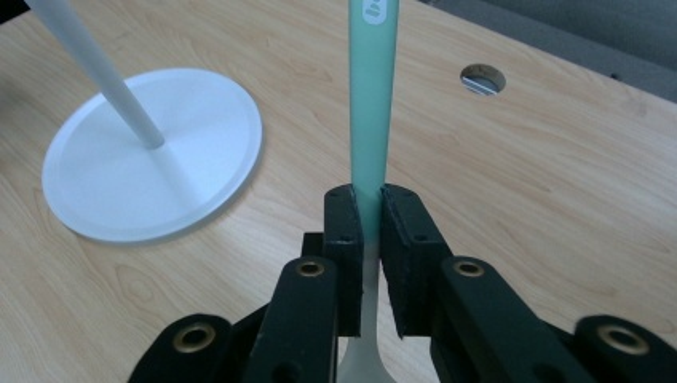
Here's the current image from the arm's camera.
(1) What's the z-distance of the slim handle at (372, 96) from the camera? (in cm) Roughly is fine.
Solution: 9 centimeters
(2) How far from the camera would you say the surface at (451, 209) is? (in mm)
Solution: 305 millimeters
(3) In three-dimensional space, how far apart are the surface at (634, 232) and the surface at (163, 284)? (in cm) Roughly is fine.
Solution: 39 centimeters
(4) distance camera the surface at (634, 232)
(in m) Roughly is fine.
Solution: 0.29 meters
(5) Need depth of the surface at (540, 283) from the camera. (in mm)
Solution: 271 millimeters
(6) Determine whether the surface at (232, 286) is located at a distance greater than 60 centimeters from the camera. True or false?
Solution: false
